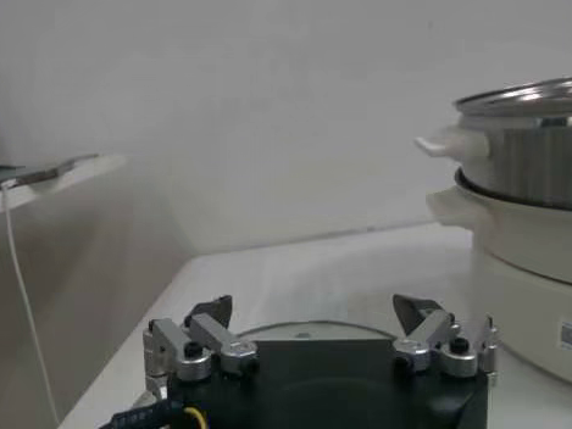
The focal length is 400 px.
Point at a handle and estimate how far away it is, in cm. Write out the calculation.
Position in the image: (455, 143)
Edges: (424, 137), (490, 149)
Size in pixels = √((490 - 424)² + (149 - 137)²) = 67 px
Real size ≈ 5.7 cm
Distance from the camera = focal length · real size / size in pixels = 400 · 5.7 / 67 = 34.0 cm
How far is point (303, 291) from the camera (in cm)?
54.1
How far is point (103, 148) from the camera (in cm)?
71.1
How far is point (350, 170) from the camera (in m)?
0.699
